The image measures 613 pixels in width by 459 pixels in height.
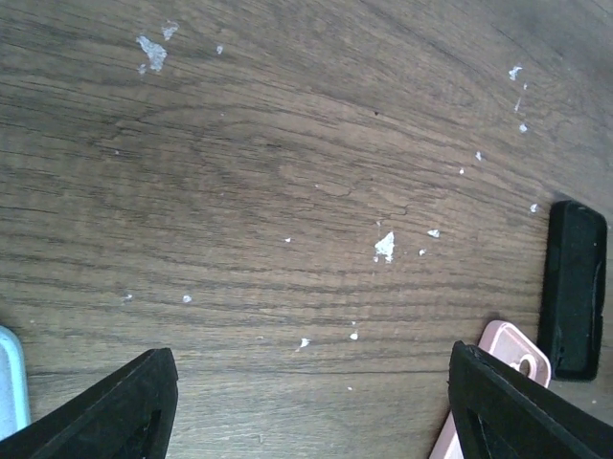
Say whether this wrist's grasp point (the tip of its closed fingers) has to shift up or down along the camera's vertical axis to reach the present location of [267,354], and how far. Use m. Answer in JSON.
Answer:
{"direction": "down", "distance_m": 0.029}

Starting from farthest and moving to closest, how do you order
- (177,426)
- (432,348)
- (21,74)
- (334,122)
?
(432,348) → (334,122) → (177,426) → (21,74)

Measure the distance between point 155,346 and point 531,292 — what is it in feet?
0.94

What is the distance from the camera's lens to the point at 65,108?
6.16 inches

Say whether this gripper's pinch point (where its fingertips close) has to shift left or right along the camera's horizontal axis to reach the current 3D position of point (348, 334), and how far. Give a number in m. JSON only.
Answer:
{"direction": "right", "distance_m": 0.021}

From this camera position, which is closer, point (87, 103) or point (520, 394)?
point (520, 394)

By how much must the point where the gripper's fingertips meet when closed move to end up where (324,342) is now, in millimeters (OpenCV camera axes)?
(7, 27, 117)

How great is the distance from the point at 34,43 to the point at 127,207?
0.07m

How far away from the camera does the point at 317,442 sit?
0.21m

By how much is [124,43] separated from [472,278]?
0.26 m

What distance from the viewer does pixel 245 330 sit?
190mm

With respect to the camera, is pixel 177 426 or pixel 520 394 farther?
pixel 177 426

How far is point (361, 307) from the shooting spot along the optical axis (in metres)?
0.22

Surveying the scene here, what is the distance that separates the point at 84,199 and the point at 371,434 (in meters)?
0.20

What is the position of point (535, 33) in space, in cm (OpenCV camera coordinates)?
(19.5, -17.2, 32.0)

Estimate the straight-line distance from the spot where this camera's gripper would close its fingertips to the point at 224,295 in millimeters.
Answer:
101

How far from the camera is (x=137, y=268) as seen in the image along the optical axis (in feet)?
0.55

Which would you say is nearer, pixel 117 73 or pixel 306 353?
pixel 117 73

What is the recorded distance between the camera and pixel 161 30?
0.577 feet

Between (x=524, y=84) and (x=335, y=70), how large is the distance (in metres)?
0.19

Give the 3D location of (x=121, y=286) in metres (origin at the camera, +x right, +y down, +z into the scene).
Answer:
(-0.083, 0.024, 0.164)

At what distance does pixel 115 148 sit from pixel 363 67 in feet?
0.50

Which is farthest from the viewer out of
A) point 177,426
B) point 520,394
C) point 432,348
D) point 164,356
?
point 432,348

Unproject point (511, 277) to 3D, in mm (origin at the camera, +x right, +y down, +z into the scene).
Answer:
(159, 35, 294)

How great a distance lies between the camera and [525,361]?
0.30m

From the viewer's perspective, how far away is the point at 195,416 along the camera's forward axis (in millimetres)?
177

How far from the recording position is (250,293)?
19.2 cm
